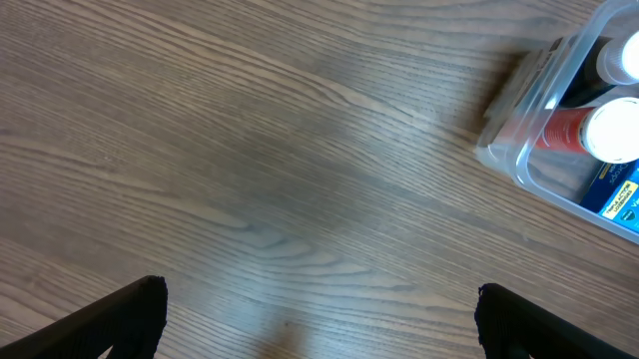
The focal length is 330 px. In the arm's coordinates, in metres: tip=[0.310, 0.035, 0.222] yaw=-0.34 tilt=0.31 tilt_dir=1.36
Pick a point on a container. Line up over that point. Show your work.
Container: at (553, 174)
Where the gripper would land: (330, 181)
Offset right in the image ~ 0.215 m
Offset up in the image ~ 0.011 m
Image right, in the arm's axes = (cos(yaw), sin(yaw)) = (cos(-0.34), sin(-0.34)) = (0.943, -0.333)
Image up, in the arm's axes = (-sin(yaw), cos(yaw)) = (0.333, 0.943)
Move = offset right * image right + offset up * image up = 0.215 * (0.943, -0.333) + 0.011 * (0.333, 0.943) = (0.206, -0.061) m
Target = tip + move = (0.310, 0.035) + (0.206, -0.061) = (0.516, -0.026) m
Distance to move = sqrt(0.206**2 + (-0.061)**2) = 0.215 m
Lined up to begin with (within 0.02 m)? 0.215 >= 0.02, so no
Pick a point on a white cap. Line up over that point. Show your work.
White cap: at (617, 59)
Where the gripper would land: (330, 181)
Offset right in the image ~ 0.170 m
Offset up in the image ~ 0.092 m
Image right, in the arm's axes = (cos(yaw), sin(yaw)) = (cos(-0.34), sin(-0.34)) = (0.943, -0.333)
Image up, in the arm's axes = (-sin(yaw), cos(yaw)) = (0.333, 0.943)
Move = offset right * image right + offset up * image up = 0.170 * (0.943, -0.333) + 0.092 * (0.333, 0.943) = (0.191, 0.030) m
Target = tip + move = (0.310, 0.035) + (0.191, 0.030) = (0.501, 0.065) m
Distance to move = sqrt(0.191**2 + 0.030**2) = 0.193 m
Lined up to begin with (within 0.02 m)? 0.193 >= 0.02, so no
